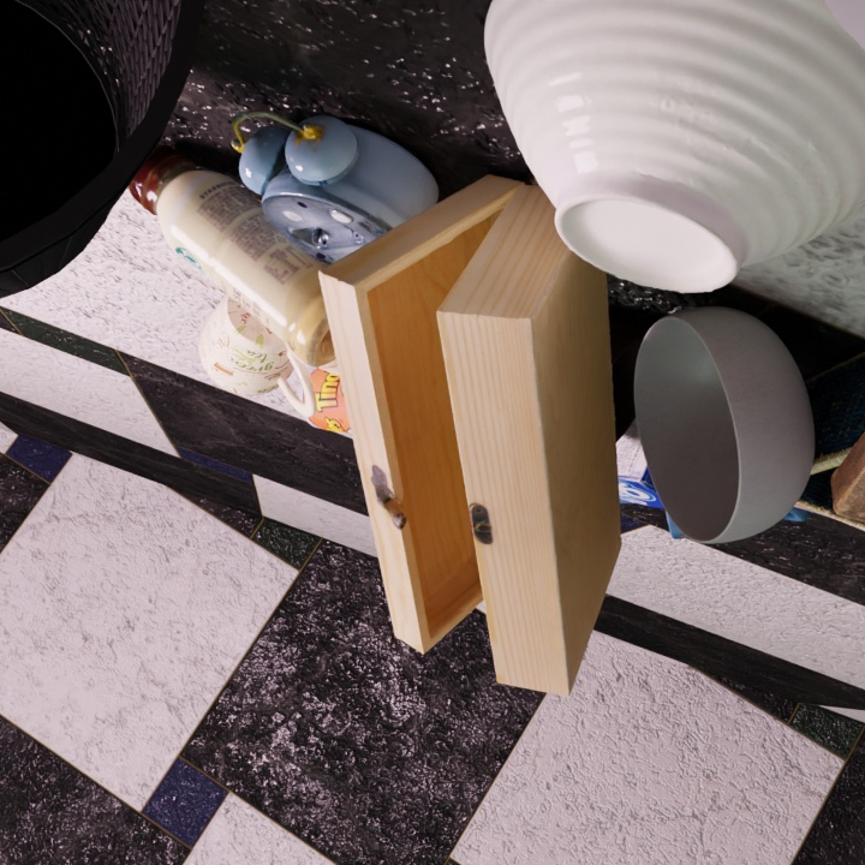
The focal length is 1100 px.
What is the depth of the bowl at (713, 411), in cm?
62.5
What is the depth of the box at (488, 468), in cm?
59.3
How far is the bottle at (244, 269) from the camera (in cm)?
65.5
